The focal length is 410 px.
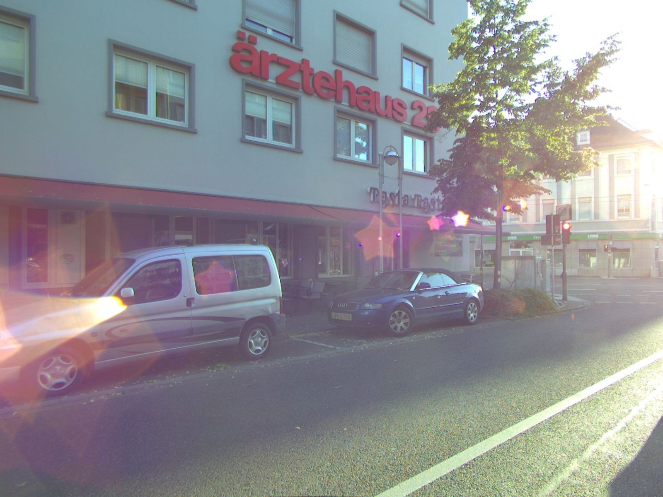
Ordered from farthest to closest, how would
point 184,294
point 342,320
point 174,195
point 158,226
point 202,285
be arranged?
point 158,226, point 174,195, point 342,320, point 202,285, point 184,294

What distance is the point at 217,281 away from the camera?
6.61 meters

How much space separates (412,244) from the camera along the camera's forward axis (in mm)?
16009

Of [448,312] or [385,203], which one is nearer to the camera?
[448,312]

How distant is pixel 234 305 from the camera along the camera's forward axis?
608 centimetres

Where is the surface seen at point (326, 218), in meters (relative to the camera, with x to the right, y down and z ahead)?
(-0.14, -0.75, 10.73)

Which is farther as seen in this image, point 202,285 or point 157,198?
point 157,198

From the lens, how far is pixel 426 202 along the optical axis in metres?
16.6

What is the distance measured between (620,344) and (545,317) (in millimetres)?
3830

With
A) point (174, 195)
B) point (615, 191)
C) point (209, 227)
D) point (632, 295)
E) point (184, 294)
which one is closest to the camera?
point (184, 294)

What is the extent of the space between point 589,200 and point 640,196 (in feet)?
12.1

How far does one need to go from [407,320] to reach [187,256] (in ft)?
15.5

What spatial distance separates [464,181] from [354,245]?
13.4 feet

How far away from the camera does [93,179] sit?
886 centimetres

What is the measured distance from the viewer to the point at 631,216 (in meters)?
36.9

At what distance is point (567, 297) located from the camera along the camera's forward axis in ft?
53.0

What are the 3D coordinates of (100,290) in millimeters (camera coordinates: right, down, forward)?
(-2833, 497, 4915)

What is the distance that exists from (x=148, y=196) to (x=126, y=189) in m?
0.64

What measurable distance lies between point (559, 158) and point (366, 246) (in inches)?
246

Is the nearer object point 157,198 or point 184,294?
point 184,294

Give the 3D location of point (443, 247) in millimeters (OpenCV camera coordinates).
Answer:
(4672, -41, 17308)

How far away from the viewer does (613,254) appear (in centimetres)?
3741

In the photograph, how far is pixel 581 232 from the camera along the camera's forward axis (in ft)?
125
